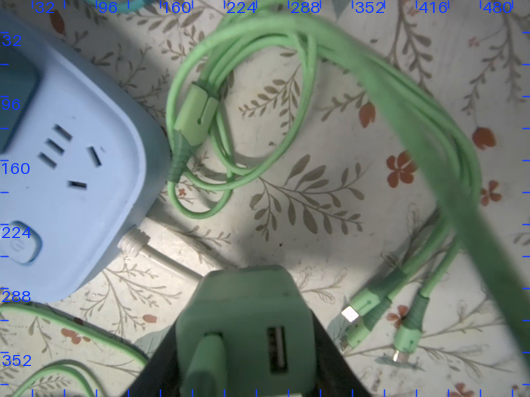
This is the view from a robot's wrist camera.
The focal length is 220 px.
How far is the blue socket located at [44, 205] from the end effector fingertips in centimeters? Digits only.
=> 9.7
